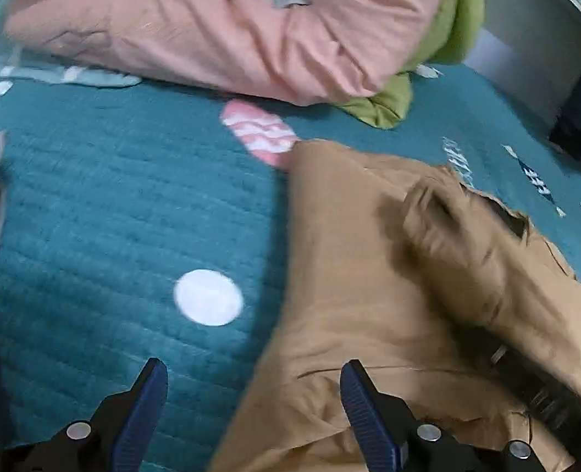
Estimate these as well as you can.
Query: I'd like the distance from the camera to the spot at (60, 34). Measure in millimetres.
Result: 239
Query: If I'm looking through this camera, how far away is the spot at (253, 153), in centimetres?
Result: 28.3
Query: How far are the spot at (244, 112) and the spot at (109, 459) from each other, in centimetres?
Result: 31.3
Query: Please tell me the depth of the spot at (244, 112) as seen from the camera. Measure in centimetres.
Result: 31.6
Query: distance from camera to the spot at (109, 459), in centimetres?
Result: 5.4
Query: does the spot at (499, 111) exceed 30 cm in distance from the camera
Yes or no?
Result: yes
